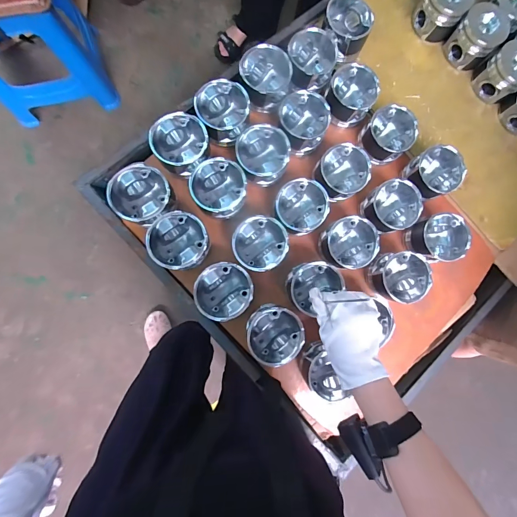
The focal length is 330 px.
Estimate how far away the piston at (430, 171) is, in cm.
66.7
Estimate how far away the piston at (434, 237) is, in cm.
65.7
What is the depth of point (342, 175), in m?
0.60
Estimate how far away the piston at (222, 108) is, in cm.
62.6
